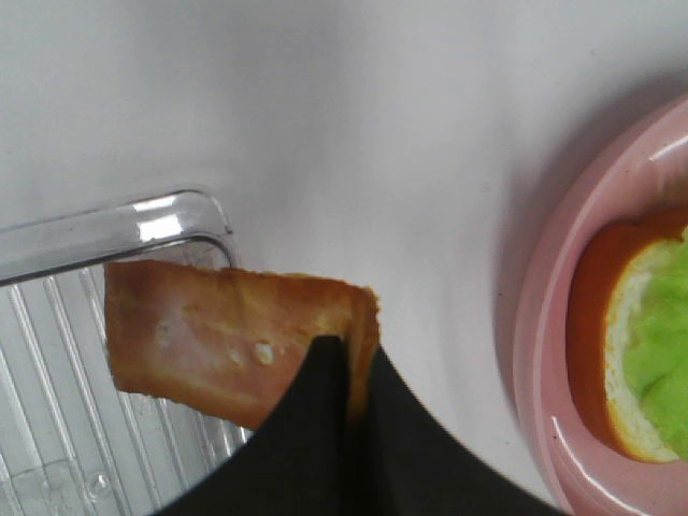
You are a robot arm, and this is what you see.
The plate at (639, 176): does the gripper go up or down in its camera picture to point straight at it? Up
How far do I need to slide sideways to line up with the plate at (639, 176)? Right by 11.8 cm
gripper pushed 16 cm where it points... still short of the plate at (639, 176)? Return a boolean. False
